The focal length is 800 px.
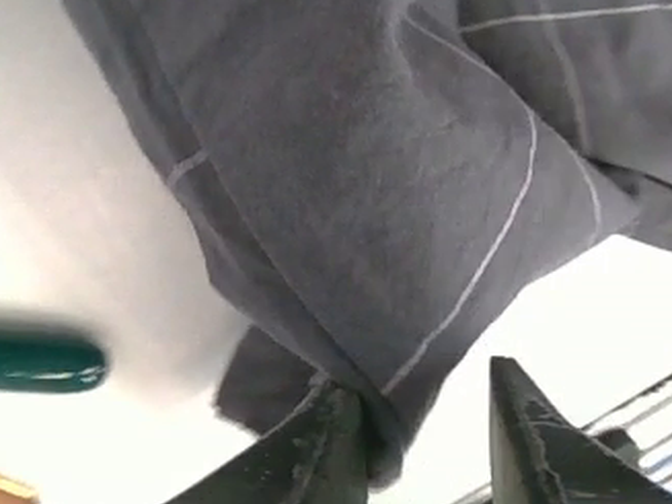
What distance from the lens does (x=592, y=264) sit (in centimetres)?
28.3

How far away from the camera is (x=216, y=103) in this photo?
0.463 feet

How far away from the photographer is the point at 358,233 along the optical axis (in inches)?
5.28

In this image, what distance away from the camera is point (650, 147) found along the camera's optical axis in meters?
0.216

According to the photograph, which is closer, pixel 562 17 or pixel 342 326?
pixel 342 326

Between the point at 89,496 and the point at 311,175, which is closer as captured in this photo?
the point at 311,175

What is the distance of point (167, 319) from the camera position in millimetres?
233

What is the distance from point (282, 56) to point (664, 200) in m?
0.171

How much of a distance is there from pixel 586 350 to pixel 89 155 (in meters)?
0.203

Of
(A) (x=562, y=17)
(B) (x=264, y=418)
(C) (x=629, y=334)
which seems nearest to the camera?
(A) (x=562, y=17)

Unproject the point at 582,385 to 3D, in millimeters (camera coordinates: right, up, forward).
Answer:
(103, -56, 322)

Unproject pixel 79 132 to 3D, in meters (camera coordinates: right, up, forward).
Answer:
(-0.059, 0.028, 0.196)

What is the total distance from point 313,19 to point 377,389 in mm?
63

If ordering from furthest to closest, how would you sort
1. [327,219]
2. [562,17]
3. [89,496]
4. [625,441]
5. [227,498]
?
[625,441] → [89,496] → [562,17] → [327,219] → [227,498]

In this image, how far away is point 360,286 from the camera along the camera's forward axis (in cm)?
13.5

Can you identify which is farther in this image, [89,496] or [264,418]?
[89,496]

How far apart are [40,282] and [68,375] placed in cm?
2.6

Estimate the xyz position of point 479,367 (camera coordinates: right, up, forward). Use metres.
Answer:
(0.053, -0.043, 0.291)

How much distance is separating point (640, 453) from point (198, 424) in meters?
0.213

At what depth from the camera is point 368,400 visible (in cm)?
12.9

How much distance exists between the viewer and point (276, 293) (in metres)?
0.145

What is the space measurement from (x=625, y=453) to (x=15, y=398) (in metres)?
0.248

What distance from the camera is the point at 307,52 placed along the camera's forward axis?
0.136 meters
